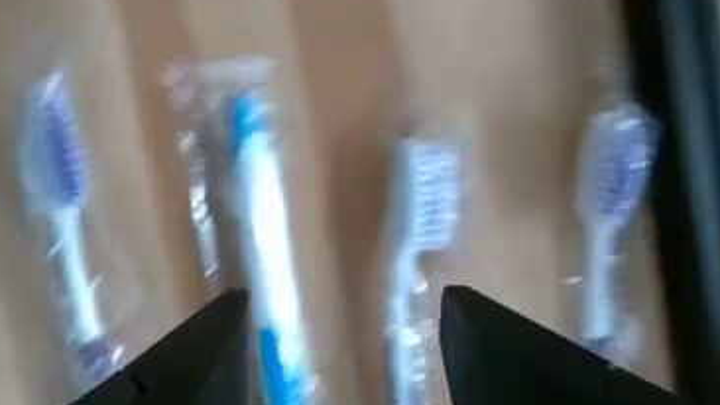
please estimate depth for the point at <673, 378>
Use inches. 8.2
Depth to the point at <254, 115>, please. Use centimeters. 16.9
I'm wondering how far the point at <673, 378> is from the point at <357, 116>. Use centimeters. 12.8
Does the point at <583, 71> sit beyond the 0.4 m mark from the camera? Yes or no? no
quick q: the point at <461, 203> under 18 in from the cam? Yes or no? yes
